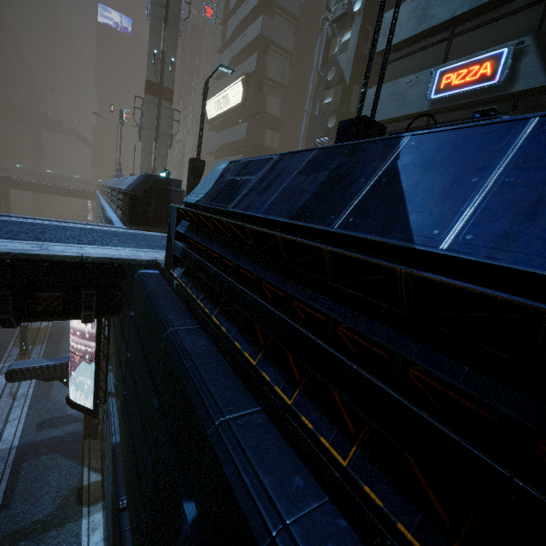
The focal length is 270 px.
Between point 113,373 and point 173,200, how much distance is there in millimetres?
7426

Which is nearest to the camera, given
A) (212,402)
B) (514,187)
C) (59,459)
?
(514,187)

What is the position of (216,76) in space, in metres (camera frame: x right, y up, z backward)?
(-7.02, 24.33, -33.78)

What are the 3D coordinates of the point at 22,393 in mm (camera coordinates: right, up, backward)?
(-15592, -7517, -17000)

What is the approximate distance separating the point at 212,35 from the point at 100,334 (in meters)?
56.6

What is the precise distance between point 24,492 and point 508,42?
980 inches

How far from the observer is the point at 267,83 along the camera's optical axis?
1062 inches

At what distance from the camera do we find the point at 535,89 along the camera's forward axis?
7.84 m

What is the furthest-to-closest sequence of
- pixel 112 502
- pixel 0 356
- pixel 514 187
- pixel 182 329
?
pixel 0 356
pixel 112 502
pixel 182 329
pixel 514 187

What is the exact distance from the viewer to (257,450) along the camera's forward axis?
1750 mm

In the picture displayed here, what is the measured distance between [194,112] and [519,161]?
57.6m

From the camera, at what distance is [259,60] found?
25531mm

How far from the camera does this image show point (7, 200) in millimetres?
45312

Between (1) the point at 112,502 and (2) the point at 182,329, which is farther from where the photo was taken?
(1) the point at 112,502

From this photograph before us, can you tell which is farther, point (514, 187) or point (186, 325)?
point (186, 325)

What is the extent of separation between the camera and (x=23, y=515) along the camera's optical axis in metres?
11.0

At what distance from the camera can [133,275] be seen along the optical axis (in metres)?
5.48

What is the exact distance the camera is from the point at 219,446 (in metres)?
1.80

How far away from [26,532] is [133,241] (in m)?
12.7

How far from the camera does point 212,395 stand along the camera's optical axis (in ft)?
7.13

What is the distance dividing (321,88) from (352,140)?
16.1 m

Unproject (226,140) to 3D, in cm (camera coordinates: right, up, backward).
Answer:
(-520, 1483, -3052)

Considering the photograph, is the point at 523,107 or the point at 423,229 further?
the point at 523,107
